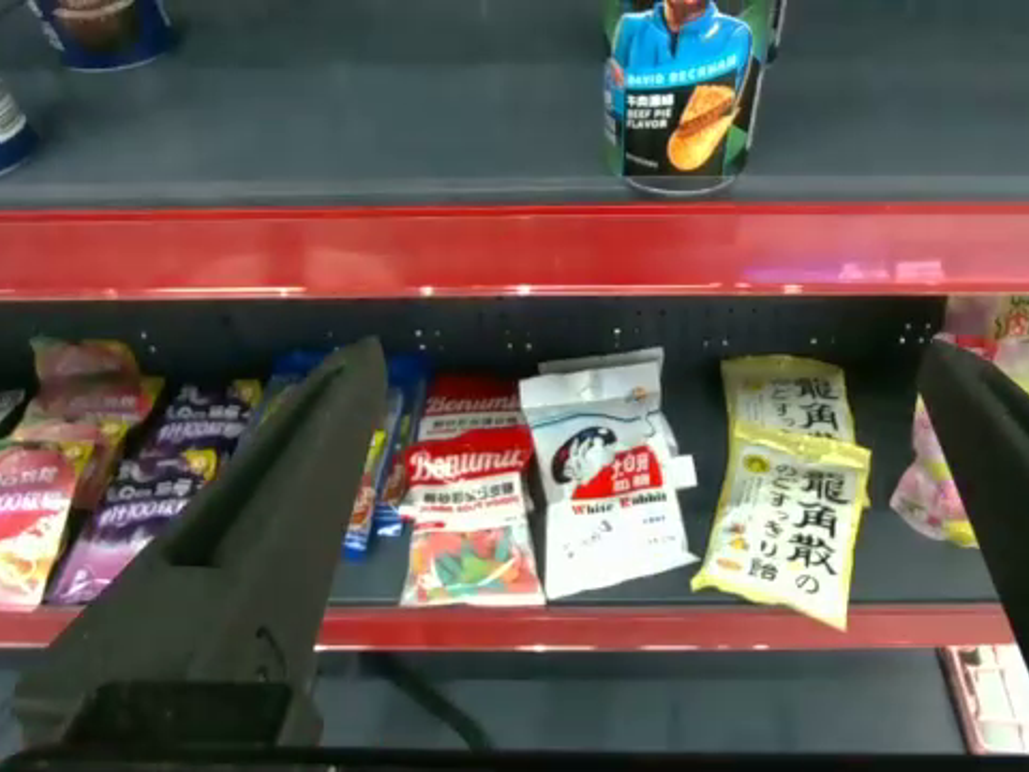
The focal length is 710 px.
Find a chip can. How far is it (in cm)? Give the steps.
Position in the image: (687, 43)
Opposite edges: (605, 97), (757, 97)
Size in pixels = 757 - 605 = 152 px
True size ≈ 6.1 cm
Depth = focal length · true size / size in pixels = 710 · 6.1 / 152 = 28.5 cm
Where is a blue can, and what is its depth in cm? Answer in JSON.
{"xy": [106, 33], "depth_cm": 40.2}
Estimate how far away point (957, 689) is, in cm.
92.7
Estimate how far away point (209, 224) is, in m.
0.310
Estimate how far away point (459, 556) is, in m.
0.635
